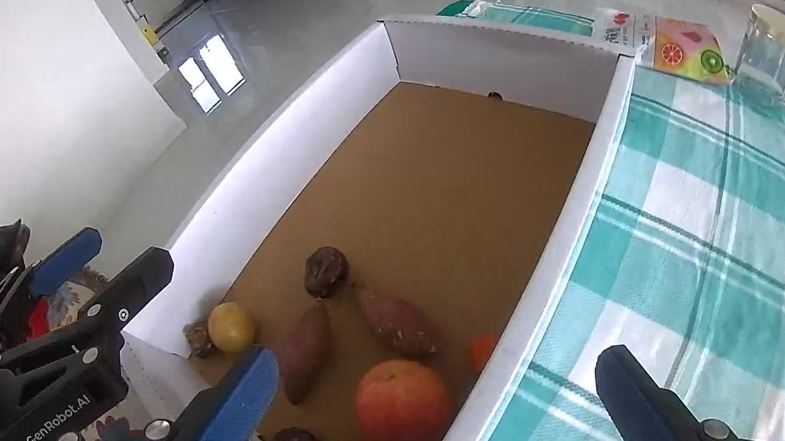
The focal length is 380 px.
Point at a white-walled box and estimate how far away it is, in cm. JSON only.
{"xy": [573, 76], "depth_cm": 35.1}
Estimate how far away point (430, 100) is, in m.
0.453
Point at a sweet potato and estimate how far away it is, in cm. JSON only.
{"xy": [396, 322], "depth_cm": 28.0}
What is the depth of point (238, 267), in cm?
35.0
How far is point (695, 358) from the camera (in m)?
0.246
